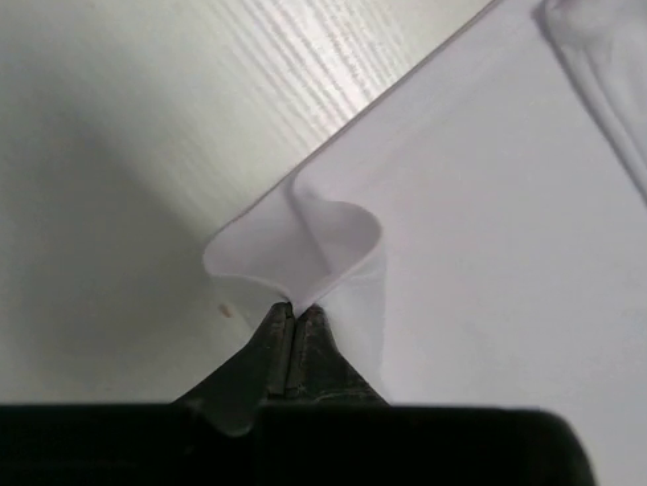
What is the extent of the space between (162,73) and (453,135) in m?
0.106

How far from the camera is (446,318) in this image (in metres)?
0.222

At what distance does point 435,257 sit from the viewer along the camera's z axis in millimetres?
212

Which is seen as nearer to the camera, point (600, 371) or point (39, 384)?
point (39, 384)

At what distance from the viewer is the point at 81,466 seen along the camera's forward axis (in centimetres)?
3.1

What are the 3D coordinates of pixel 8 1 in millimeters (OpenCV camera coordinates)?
(-94, -72, 154)

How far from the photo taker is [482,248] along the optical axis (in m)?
0.215

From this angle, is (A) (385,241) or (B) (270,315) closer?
(B) (270,315)

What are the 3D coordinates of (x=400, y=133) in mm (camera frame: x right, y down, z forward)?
(28, -40, 193)

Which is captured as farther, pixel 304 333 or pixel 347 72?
pixel 347 72

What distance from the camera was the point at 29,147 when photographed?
167 millimetres

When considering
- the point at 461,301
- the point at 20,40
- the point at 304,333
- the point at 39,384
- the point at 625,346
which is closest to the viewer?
the point at 304,333

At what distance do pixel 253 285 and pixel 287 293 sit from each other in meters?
0.014

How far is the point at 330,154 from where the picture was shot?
0.189 metres

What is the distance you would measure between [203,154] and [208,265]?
0.134 feet

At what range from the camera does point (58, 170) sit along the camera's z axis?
0.171 m

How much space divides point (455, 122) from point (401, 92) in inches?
0.98

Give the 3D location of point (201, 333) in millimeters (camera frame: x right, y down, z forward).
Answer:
(-47, 35, 200)

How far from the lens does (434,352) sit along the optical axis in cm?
22.6

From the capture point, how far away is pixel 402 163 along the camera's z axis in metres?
0.196

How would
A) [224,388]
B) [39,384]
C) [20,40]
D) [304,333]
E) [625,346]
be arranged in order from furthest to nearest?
[625,346] → [39,384] → [20,40] → [304,333] → [224,388]

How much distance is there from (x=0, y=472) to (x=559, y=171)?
21.9 centimetres

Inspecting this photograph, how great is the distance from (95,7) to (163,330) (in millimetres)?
112
